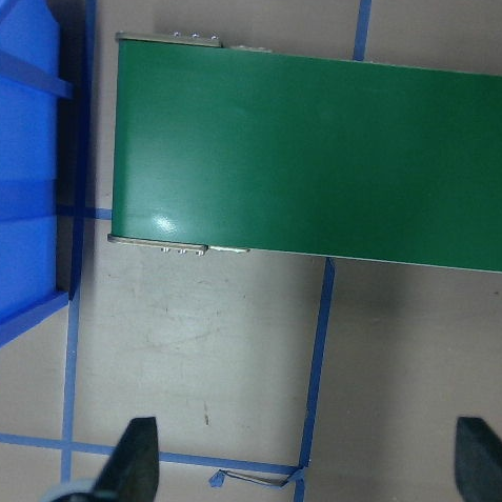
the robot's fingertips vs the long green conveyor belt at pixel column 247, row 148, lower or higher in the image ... Lower.
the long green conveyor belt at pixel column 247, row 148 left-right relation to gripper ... Left.
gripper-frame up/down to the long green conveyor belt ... Up by 112 millimetres.
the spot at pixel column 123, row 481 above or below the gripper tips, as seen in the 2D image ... Below.
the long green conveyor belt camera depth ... 380 millimetres.
